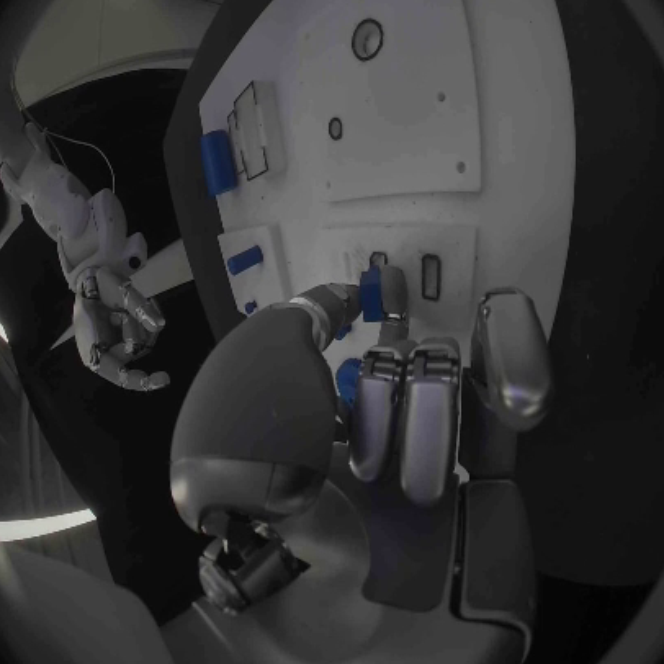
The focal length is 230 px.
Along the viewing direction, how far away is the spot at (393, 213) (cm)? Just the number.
13.2
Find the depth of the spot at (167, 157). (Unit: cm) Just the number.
41.8
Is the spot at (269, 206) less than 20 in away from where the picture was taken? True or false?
True.
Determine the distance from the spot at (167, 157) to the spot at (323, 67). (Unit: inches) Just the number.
22.3
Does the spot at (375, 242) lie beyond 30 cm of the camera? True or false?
False.
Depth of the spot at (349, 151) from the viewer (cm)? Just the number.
12.3
